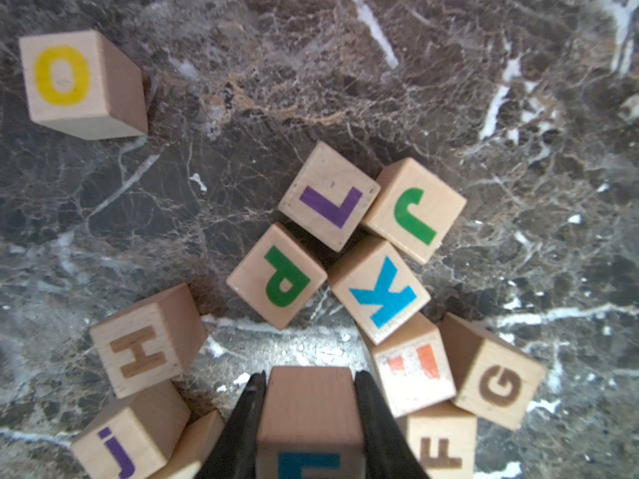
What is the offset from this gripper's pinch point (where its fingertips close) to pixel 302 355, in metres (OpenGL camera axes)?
(-0.003, -0.008, -0.043)

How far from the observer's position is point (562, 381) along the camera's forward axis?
153 mm

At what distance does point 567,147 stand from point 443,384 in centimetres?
12.6

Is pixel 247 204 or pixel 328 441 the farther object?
pixel 247 204

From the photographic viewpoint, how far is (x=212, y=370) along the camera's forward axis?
0.448 ft

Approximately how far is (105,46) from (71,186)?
0.07 metres

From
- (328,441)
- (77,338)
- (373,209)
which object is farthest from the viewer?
(77,338)

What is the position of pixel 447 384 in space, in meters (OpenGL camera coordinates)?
(0.052, -0.056, -0.115)

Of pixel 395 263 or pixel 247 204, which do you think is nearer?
pixel 395 263

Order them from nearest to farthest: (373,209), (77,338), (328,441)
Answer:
(328,441), (373,209), (77,338)

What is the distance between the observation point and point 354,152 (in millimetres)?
132

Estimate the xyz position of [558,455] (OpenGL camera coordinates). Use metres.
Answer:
(0.129, -0.110, -0.157)

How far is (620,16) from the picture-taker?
137 mm

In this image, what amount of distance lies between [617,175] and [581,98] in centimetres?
4.1

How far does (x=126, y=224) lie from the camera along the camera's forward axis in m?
0.13

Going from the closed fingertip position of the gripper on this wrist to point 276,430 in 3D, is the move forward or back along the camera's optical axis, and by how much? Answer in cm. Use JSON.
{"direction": "back", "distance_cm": 2.7}

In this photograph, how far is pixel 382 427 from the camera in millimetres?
70

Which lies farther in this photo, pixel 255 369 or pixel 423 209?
pixel 255 369

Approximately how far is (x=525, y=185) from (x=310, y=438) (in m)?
0.15

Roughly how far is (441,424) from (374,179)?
104mm

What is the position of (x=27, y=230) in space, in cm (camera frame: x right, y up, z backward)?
(-14.3, 0.4, -12.2)

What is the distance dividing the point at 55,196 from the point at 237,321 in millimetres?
105

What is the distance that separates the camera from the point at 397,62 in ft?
0.43

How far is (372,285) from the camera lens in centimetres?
10.8

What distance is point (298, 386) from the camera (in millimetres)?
84

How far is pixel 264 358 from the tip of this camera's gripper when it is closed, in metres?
0.05

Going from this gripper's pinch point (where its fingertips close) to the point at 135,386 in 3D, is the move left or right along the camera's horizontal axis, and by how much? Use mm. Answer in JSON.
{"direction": "left", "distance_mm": 68}
